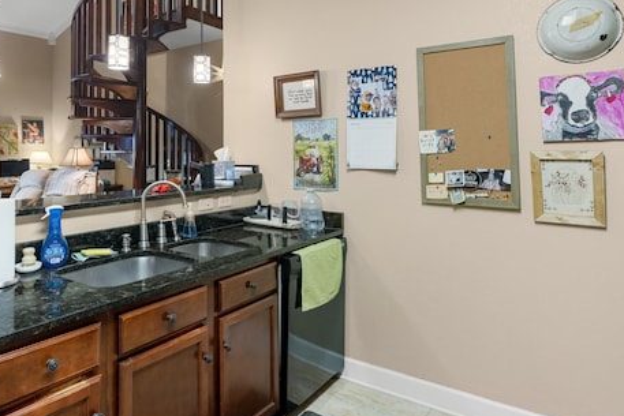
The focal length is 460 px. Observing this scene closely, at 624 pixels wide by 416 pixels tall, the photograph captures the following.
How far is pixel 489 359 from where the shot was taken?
7.60ft

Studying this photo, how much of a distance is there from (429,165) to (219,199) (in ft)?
3.85

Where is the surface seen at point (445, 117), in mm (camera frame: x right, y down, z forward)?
(639, -436, 2338)

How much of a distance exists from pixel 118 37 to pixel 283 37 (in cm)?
100

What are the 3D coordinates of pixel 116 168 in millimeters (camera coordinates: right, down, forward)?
(-3343, -679, 7581)

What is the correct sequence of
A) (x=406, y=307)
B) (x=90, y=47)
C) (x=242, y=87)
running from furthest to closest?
(x=90, y=47) → (x=242, y=87) → (x=406, y=307)

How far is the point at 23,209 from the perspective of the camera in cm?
166

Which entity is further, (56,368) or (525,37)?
(525,37)

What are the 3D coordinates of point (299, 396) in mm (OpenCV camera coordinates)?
(-67, 954, 2302)

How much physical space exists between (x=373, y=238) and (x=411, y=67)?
908 millimetres

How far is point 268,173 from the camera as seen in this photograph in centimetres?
292

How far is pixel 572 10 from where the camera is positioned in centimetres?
205

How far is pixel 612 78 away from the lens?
199cm

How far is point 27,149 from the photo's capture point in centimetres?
789

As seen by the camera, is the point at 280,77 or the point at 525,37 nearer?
the point at 525,37

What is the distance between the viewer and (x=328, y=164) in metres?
2.70

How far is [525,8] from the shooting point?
7.07 ft

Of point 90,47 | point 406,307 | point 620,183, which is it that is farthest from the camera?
point 90,47

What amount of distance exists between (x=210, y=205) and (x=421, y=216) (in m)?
1.15

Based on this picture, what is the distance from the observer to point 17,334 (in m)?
1.08

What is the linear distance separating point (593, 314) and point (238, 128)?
2155mm

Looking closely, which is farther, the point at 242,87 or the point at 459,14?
the point at 242,87

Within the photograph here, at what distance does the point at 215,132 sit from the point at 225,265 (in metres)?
4.84
